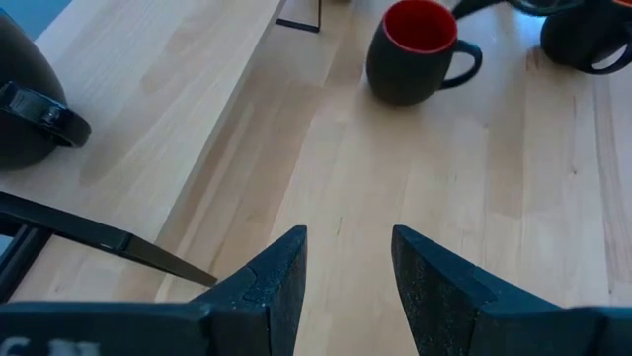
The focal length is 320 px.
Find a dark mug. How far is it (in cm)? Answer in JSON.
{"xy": [411, 77], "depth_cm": 37.4}
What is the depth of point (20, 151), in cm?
20.9
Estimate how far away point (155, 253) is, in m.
0.214
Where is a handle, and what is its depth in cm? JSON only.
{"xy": [30, 105], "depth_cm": 19.0}
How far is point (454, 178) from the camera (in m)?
0.398
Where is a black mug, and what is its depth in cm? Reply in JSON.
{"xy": [42, 127], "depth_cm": 19.5}
